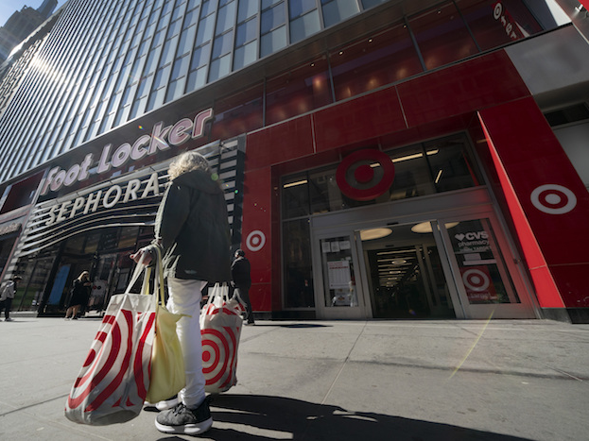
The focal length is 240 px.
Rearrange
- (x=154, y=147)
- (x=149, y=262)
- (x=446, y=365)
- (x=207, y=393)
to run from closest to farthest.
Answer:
(x=149, y=262) < (x=207, y=393) < (x=446, y=365) < (x=154, y=147)

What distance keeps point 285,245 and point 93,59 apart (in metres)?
24.8

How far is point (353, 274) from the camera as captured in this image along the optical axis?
6415mm

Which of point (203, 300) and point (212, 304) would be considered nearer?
point (212, 304)

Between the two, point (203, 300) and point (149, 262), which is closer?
point (149, 262)

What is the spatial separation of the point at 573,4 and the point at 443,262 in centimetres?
662

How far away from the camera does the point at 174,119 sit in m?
11.6

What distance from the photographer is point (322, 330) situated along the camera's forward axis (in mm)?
4107

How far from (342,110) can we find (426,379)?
7.06m

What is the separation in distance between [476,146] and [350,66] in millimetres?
5320

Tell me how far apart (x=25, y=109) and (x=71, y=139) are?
51.9 ft

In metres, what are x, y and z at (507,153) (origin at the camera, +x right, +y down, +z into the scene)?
(4.35, -1.39, 5.27)

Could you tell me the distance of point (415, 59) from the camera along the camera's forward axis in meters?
8.09

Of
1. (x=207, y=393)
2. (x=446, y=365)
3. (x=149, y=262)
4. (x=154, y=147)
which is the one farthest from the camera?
(x=154, y=147)

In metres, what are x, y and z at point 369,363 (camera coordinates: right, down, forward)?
(0.68, 1.32, 2.28)

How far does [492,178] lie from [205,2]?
17640 millimetres

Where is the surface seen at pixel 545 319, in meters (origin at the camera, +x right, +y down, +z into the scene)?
(4.54, 1.81, 4.71)

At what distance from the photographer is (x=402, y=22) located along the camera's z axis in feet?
27.6

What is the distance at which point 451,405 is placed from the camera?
145 cm

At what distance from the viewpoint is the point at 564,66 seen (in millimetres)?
5668

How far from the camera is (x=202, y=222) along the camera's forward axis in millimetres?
1740

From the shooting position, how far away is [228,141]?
8.70 metres

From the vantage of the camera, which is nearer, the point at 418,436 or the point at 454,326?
the point at 418,436
